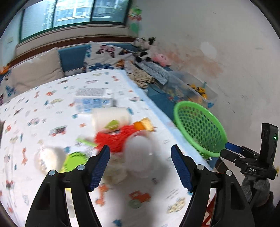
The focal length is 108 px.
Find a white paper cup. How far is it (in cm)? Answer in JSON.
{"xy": [110, 119], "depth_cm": 22.3}
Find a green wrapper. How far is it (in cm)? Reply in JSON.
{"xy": [75, 160], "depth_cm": 15.3}
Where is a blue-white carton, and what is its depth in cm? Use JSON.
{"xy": [92, 102], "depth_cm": 26.1}
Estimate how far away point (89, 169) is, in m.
0.073
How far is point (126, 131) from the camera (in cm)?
22.4
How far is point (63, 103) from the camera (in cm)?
29.3
